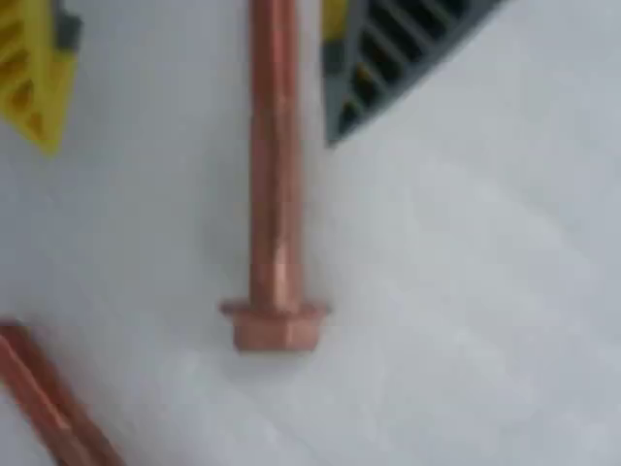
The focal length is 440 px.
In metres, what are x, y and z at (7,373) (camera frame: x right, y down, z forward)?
(-0.113, 0.052, 0.163)

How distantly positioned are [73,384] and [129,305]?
0.037 m

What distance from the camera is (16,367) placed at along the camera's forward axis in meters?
0.164

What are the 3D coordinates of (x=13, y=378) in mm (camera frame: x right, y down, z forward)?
(-111, 54, 163)

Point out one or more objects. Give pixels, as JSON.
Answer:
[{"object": "copper bolt", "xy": [277, 244]}]

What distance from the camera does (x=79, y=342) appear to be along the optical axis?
176 mm

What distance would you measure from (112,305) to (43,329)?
0.091 feet

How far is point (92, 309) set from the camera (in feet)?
0.583

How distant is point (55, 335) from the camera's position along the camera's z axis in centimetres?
17.5

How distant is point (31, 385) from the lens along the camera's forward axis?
16.3cm

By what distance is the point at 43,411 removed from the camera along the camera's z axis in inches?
6.39

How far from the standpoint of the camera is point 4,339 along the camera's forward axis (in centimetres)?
16.6

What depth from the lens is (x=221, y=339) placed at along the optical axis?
0.591ft
